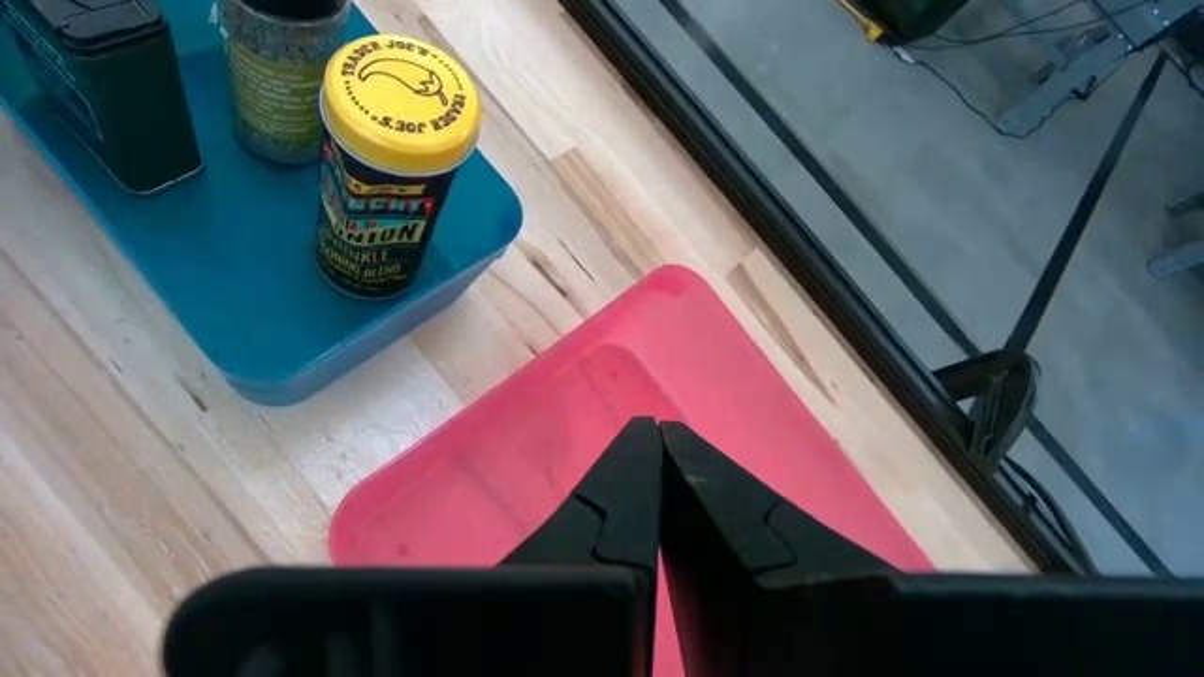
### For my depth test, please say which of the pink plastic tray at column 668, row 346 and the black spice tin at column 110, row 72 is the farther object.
the pink plastic tray

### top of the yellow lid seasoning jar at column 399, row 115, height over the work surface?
11.3 cm

